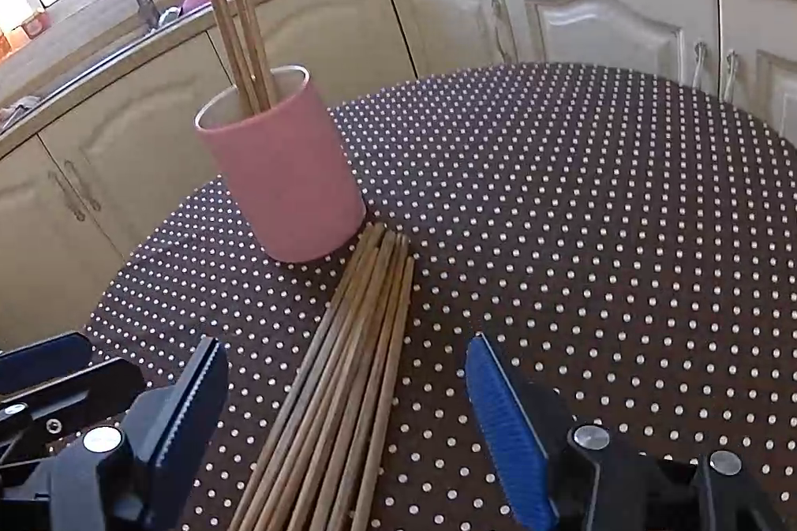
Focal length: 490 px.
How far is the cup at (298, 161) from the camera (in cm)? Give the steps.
Actual size ≈ 8.0 cm
Edges: (232, 196), (341, 140)
Size in the image = sqrt((341 - 232)^2 + (196 - 140)^2) = 123 px
Distance from the camera = focal length * actual size / size in the image = 490 * 8.0 / 123 = 31.9 cm
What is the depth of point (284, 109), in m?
0.275
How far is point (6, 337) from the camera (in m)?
1.012
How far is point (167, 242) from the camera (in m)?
0.421
